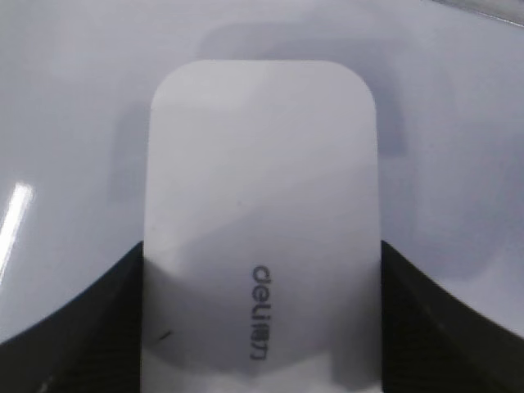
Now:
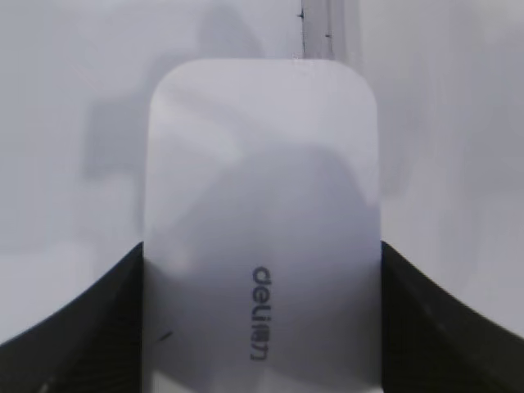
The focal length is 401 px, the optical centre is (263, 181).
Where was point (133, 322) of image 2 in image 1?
on the gripper
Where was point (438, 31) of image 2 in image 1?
out of view
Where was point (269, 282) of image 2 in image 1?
moved
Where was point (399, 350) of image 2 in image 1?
on the gripper
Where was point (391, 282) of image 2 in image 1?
on the gripper
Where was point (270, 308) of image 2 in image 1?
moved
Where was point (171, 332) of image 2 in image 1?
moved
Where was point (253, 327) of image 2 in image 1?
moved
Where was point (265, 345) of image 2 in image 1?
moved
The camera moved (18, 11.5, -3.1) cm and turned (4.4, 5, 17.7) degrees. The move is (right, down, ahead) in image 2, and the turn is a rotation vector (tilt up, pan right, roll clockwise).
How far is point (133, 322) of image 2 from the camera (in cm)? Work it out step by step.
Match in image 1: it moves with the camera, so can't triangulate
Estimated depth ~ 9.6 cm
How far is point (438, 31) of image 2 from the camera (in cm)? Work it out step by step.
Match in image 1: out of view, so can't triangulate
Estimated depth ~ 18.2 cm
